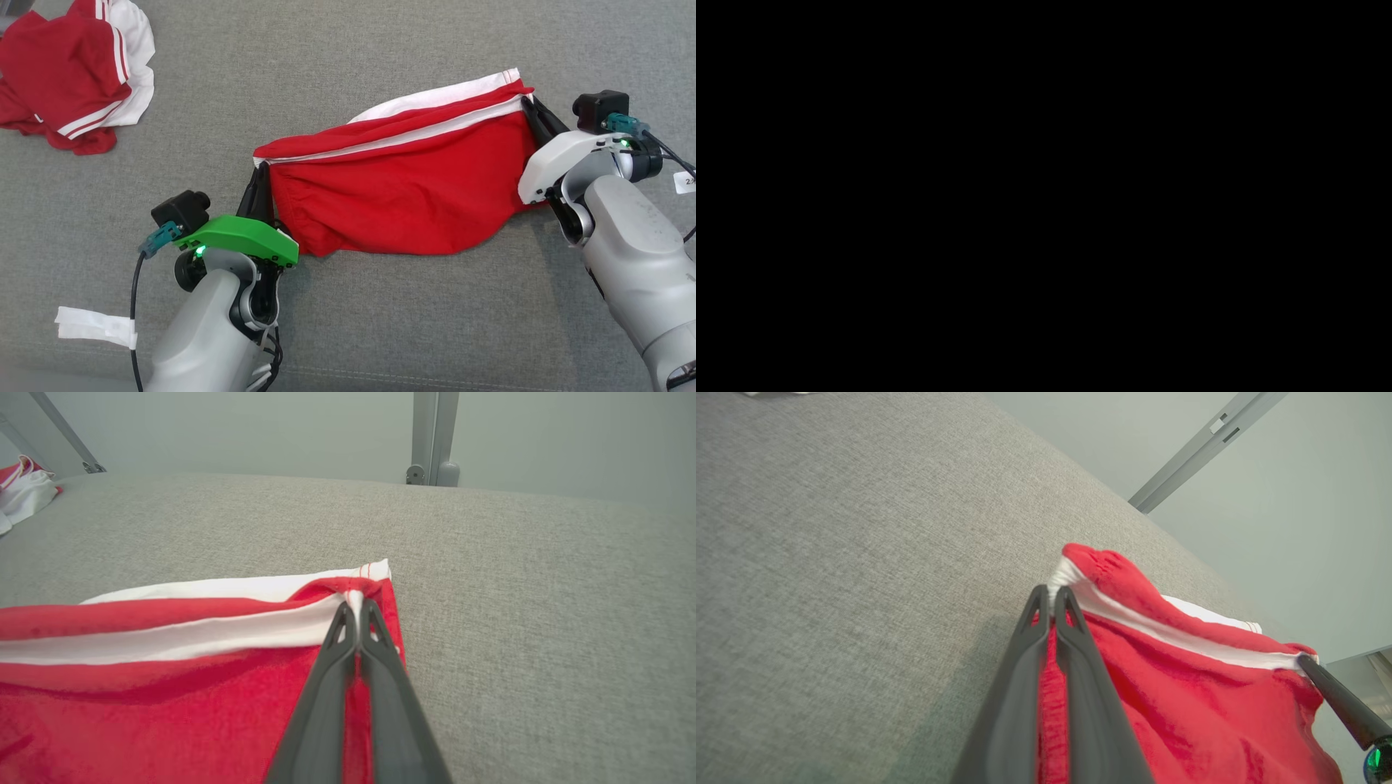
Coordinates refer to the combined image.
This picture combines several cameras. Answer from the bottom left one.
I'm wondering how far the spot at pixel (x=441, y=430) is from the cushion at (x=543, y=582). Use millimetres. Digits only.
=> 430
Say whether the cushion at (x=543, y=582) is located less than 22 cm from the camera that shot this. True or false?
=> true
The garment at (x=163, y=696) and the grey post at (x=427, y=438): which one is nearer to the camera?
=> garment
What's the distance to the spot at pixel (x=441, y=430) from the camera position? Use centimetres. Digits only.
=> 47.8
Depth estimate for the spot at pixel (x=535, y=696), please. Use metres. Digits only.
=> 0.116
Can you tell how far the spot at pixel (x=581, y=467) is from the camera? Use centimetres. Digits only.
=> 44.7
